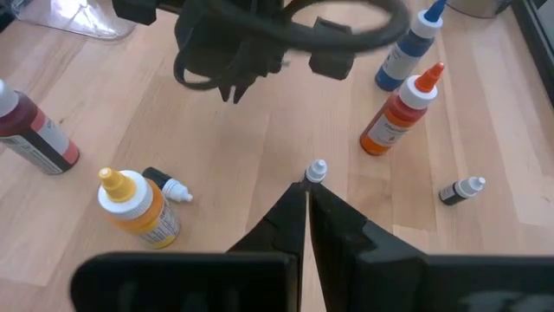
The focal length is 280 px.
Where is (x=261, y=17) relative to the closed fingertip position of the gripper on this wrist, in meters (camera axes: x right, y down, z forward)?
(-0.018, -0.093, 0.044)

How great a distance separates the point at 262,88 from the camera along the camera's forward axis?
33.5 centimetres

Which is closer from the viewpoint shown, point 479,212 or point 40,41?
point 479,212

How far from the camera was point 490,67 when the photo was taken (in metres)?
0.414

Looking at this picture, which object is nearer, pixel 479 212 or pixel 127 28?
pixel 479 212

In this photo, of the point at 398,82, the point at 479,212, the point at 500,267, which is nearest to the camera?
the point at 500,267

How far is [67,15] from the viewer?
350 mm

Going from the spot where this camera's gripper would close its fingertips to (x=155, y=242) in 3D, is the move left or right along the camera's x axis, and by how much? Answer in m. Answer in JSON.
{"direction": "left", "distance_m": 0.102}

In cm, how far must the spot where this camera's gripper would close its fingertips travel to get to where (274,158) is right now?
18.5

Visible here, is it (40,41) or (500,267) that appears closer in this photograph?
(500,267)

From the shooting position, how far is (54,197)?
0.803ft

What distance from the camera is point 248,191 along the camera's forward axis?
271 mm

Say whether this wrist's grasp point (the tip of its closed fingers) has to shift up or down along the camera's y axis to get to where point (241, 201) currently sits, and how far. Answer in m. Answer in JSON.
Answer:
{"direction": "down", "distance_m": 0.026}

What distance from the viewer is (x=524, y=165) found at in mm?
333

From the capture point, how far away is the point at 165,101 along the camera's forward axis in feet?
1.010

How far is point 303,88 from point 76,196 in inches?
10.22

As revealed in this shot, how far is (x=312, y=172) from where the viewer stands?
0.830ft

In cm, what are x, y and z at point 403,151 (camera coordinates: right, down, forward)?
(14.5, -0.4, 32.0)

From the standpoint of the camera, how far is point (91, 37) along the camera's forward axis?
13.32 inches

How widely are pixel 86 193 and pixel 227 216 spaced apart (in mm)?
128

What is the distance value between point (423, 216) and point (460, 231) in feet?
0.127

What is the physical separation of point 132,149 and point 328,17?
1.082 ft

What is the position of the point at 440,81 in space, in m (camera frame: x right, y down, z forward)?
(0.225, -0.099, 0.383)

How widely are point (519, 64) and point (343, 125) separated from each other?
0.328 meters

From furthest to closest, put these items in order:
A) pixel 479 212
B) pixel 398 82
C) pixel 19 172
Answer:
pixel 398 82 → pixel 479 212 → pixel 19 172

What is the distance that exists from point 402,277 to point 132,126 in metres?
0.302

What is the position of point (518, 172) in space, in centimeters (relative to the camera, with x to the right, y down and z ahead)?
(28.5, 2.2, 32.7)
